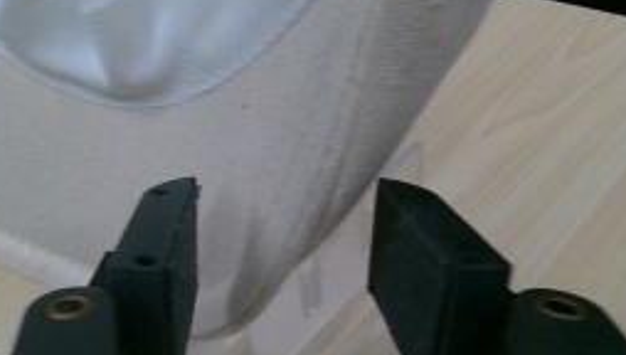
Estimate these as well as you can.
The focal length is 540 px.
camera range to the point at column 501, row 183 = 29.9 cm
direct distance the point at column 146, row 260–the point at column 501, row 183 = 25.3 cm
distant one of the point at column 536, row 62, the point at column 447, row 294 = the point at column 536, row 62
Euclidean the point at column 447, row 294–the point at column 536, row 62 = 32.0 cm
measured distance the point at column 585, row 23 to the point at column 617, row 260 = 19.2 cm
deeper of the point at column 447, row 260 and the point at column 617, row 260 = the point at column 617, row 260
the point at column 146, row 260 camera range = 7.9 cm
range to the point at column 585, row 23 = 38.5 cm
